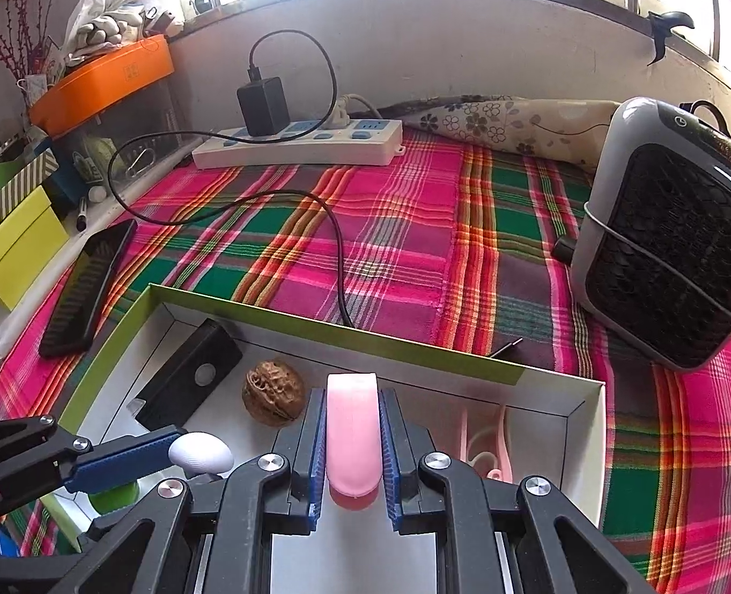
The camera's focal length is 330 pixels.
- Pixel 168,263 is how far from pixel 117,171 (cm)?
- about 29.7 cm
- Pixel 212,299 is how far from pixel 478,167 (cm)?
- about 27.0 cm
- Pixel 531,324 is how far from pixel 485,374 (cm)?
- about 6.5 cm
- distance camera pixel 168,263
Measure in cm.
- about 23.8 cm
